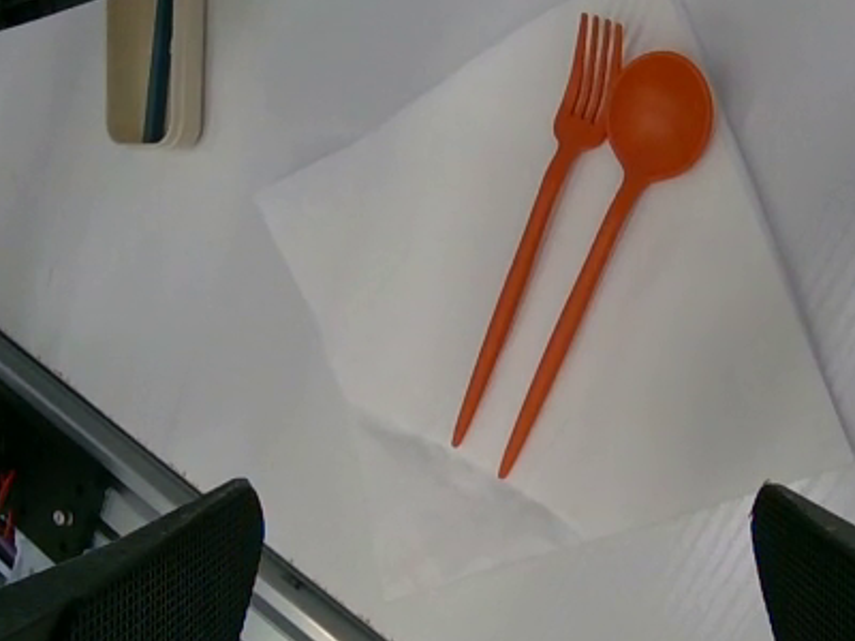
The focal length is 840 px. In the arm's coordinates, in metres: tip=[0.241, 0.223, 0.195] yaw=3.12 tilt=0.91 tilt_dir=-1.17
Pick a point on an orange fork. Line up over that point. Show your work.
Orange fork: at (582, 118)
Where the gripper would land: (735, 422)
Offset right in the picture ≈ -0.058 m
Offset up in the picture ≈ 0.114 m
Picture right, in the arm's axes = (cos(yaw), sin(yaw)) = (cos(3.12), sin(3.12)) = (-1.000, 0.022)
Picture up, in the arm's axes = (-sin(yaw), cos(yaw)) = (-0.022, -1.000)
Move = offset right × picture right + offset up × picture up = -0.058 × (-1.000, 0.022) + 0.114 × (-0.022, -1.000) = (0.055, -0.115) m
Goal = tip + move = (0.241, 0.223) + (0.055, -0.115) = (0.296, 0.108) m
Length of the move = √(0.055² + (-0.115)²) = 0.127 m
Lined up to begin with (within 0.02 m)? 0.127 ≥ 0.02, so no
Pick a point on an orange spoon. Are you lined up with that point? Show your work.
Orange spoon: at (663, 97)
Where the gripper would land: (735, 422)
Offset right in the picture ≈ -0.022 m
Offset up in the picture ≈ 0.115 m
Picture right, in the arm's axes = (cos(yaw), sin(yaw)) = (cos(3.12), sin(3.12)) = (-1.000, 0.022)
Picture up, in the arm's axes = (-sin(yaw), cos(yaw)) = (-0.022, -1.000)
Move = offset right × picture right + offset up × picture up = -0.022 × (-1.000, 0.022) + 0.115 × (-0.022, -1.000) = (0.019, -0.115) m
Goal = tip + move = (0.241, 0.223) + (0.019, -0.115) = (0.260, 0.108) m
Length of the move = √(0.019² + (-0.115)²) = 0.117 m
Lined up (within 0.02 m)? 0.117 ≥ 0.02, so no
